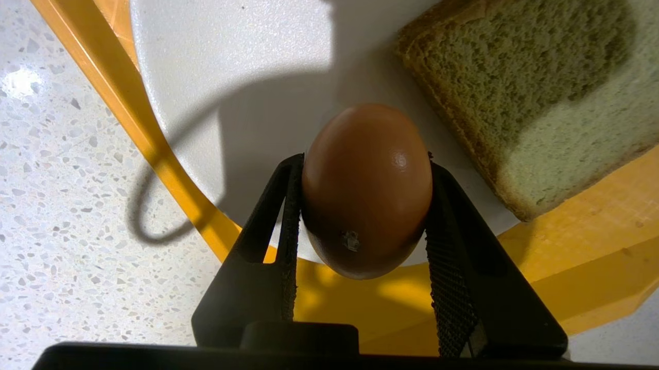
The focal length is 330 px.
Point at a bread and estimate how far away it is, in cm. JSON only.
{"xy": [534, 70], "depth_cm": 11.9}
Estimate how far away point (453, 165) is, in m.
0.155
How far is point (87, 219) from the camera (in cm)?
15.1
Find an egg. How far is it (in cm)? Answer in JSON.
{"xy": [367, 176], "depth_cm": 9.1}
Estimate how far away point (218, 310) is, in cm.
6.9
